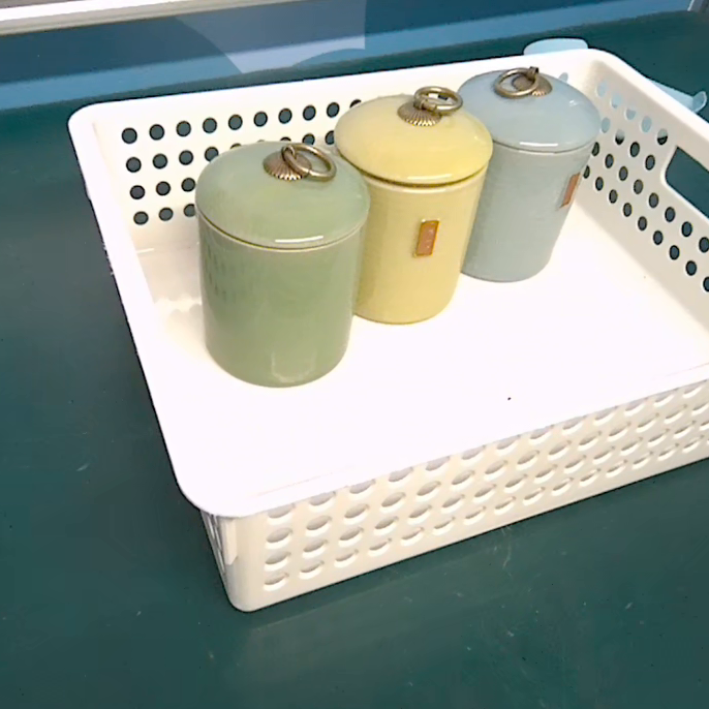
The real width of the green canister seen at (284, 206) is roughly 7.2 cm.
